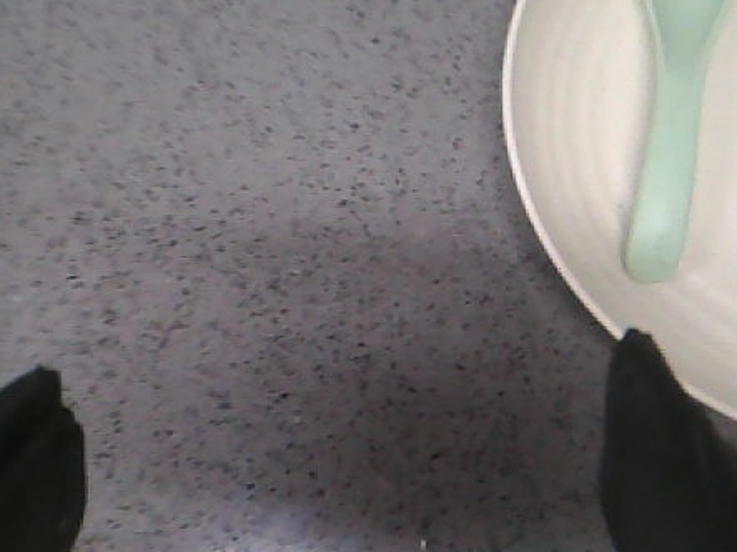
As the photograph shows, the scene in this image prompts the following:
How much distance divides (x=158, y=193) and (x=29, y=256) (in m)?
0.052

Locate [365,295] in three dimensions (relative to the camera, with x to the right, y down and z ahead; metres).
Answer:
(-0.001, 0.007, 0.279)

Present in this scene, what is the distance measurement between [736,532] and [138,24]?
0.963ft

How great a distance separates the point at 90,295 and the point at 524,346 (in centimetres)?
15.2

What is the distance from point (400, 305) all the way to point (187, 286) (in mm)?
75

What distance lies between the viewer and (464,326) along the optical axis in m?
0.273

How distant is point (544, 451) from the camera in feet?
0.853

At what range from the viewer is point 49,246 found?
0.295m

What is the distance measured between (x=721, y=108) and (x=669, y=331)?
81 mm

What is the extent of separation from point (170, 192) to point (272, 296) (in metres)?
0.056

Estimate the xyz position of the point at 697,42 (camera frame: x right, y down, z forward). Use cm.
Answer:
(11.1, -7.9, 27.5)

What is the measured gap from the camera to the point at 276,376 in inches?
10.84

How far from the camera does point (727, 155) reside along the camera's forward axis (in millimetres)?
277

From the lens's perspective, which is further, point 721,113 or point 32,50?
point 32,50

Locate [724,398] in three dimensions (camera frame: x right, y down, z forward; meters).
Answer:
(0.106, 0.036, 0.246)

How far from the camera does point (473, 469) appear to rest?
261mm

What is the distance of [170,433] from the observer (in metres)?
0.274

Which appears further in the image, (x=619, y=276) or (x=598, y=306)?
(x=619, y=276)

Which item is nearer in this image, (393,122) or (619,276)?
(619,276)

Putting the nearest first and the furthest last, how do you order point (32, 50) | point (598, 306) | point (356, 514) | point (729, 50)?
point (598, 306) → point (356, 514) → point (729, 50) → point (32, 50)

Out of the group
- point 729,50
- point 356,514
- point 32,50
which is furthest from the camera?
point 32,50

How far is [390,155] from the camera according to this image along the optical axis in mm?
290

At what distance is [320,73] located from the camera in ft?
0.987
